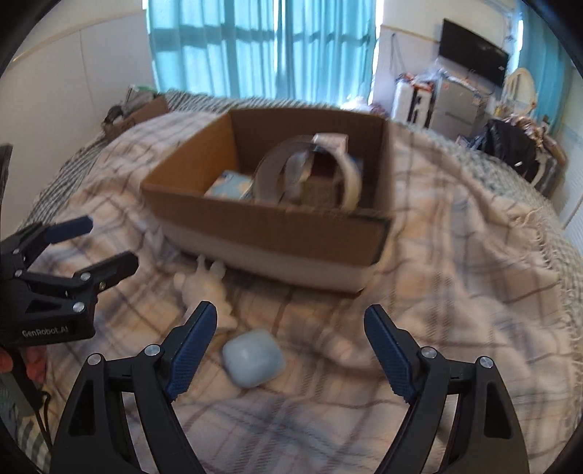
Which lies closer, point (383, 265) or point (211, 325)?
point (211, 325)

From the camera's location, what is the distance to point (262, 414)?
0.396 ft

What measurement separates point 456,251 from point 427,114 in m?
1.785

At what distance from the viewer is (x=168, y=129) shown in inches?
16.33

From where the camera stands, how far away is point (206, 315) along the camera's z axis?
9.3 cm

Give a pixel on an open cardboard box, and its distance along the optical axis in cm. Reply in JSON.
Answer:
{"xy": [269, 226], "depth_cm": 14.7}

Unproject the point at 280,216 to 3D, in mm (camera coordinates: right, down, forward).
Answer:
(-7, -17, 138)

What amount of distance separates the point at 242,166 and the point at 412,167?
26.9 cm

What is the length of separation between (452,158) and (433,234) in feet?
0.531

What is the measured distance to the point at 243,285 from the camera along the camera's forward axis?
0.215 m

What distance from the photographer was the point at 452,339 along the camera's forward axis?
0.130 meters

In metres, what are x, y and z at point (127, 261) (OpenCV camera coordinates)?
(-0.113, 0.012, 0.125)

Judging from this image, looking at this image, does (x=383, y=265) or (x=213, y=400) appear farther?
(x=383, y=265)

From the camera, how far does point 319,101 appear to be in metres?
2.016

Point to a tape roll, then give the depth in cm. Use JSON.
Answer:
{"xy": [310, 175], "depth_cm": 15.2}

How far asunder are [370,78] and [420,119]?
704 millimetres

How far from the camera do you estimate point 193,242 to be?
0.201 m

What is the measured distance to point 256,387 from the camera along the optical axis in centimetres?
15.7

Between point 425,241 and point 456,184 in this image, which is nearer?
point 425,241

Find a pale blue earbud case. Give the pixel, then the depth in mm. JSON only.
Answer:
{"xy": [253, 358], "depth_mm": 162}
